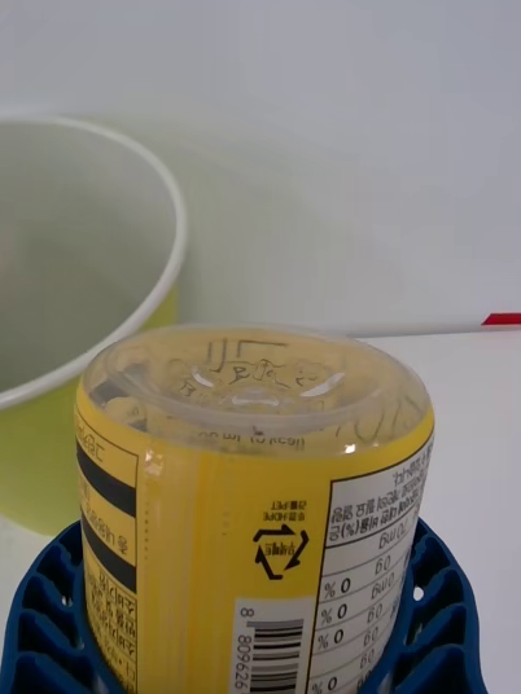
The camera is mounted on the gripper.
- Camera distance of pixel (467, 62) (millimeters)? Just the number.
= 309
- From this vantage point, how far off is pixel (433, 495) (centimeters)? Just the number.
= 41.6
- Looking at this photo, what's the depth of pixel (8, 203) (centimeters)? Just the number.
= 33.0
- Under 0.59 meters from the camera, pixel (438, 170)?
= Yes
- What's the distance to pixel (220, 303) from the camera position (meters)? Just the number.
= 0.454
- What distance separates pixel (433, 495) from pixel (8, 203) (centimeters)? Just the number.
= 38.5
